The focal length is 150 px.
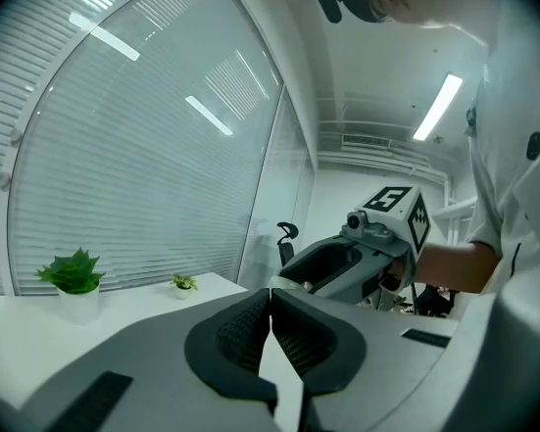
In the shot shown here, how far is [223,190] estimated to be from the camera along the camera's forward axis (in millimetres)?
764

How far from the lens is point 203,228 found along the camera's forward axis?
2.218 feet

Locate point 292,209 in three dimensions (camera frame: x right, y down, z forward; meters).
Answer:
(0.307, -0.094, 1.999)

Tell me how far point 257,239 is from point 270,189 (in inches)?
17.19

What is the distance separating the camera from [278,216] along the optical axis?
155.4 cm

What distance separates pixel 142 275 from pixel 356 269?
2.105 ft

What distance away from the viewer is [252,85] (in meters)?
0.77

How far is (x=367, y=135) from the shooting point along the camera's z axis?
7.636 feet

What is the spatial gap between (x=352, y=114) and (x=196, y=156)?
3.07m

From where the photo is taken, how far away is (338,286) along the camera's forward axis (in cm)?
11.8

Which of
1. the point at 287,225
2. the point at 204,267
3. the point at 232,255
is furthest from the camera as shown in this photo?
the point at 287,225

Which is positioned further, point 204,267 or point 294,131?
point 294,131

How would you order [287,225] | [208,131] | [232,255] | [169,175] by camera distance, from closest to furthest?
[169,175]
[208,131]
[232,255]
[287,225]

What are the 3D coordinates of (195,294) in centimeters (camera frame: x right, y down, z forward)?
(-28.2, 29.7, 48.6)

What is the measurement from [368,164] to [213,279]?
3.44m

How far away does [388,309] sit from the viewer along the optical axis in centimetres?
15.5

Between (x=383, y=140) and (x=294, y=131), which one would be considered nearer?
(x=294, y=131)

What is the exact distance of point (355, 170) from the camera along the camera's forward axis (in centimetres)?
307.5

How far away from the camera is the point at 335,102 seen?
6.904 feet

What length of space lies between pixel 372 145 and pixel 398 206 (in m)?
3.16

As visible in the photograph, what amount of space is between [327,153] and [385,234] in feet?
10.68

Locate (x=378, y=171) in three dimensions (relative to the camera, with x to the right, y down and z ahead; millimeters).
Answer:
(2508, -1031, 2909)

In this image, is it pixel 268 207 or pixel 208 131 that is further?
pixel 268 207
